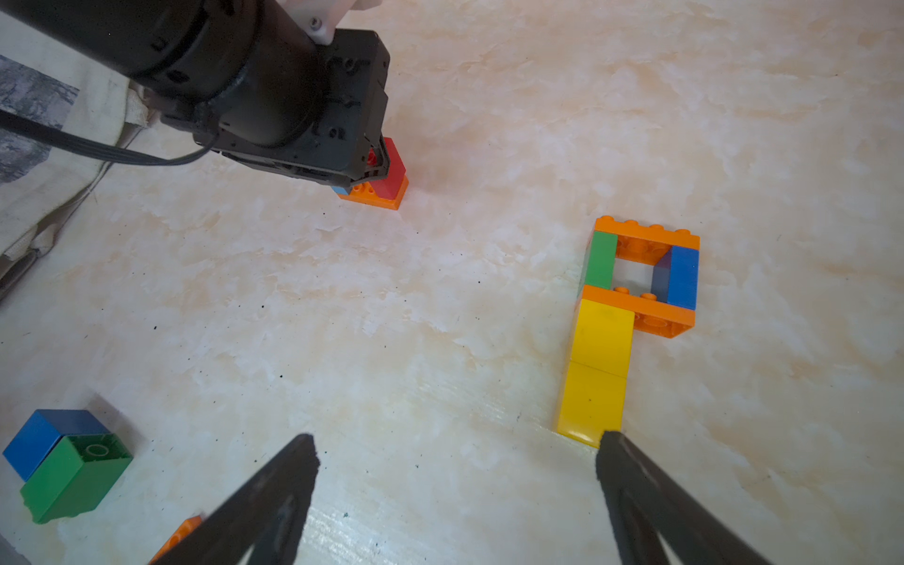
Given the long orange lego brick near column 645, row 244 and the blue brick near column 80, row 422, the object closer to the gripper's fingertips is the long orange lego brick.
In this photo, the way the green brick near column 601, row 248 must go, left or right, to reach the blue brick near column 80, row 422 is left.
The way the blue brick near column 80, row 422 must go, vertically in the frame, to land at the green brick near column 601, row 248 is up.
